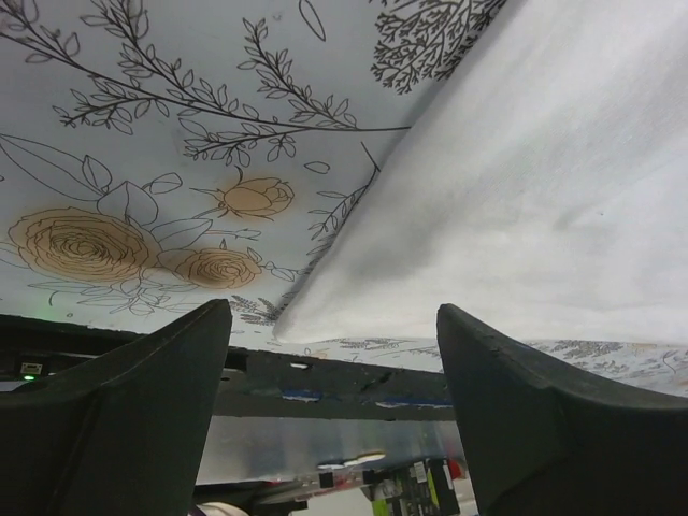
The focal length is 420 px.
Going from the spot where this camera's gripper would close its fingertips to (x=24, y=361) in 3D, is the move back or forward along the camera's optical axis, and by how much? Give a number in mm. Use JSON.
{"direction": "forward", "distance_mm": 23}

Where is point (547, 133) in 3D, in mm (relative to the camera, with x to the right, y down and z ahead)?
(57, -34, 112)

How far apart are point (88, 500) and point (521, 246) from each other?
0.498ft

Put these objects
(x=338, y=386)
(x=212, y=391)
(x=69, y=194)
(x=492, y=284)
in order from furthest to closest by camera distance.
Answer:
(x=338, y=386) → (x=492, y=284) → (x=212, y=391) → (x=69, y=194)

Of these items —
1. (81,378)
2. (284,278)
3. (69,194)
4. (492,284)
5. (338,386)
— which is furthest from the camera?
(338,386)

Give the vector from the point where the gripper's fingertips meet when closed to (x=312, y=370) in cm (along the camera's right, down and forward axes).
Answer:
(-1.3, 4.9, 11.0)

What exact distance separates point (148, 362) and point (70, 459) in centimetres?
2.9

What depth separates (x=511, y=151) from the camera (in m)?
0.116

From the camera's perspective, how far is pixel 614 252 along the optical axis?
0.176m

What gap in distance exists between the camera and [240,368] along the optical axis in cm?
23.3

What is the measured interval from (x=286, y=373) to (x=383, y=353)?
0.061m

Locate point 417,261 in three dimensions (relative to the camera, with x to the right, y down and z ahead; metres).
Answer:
(0.030, 0.000, 0.156)

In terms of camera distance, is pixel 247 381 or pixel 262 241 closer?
pixel 262 241

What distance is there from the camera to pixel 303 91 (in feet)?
0.303

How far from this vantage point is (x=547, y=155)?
0.119 meters

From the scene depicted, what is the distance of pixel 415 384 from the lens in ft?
1.046

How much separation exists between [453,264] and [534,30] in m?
0.091

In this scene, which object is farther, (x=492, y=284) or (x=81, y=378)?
(x=492, y=284)

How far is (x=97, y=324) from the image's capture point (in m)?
0.169

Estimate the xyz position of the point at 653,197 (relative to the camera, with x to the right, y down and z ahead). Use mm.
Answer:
(111, -23, 145)

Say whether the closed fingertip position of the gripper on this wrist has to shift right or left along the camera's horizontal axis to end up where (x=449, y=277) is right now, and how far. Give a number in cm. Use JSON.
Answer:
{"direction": "right", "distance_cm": 4.8}

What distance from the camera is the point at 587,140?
0.117m

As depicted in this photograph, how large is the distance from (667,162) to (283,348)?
17.5 cm

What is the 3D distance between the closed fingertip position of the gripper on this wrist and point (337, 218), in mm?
36

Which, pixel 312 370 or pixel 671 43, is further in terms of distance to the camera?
pixel 312 370

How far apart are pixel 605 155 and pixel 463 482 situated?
900 mm

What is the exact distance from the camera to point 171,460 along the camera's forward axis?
0.323 feet
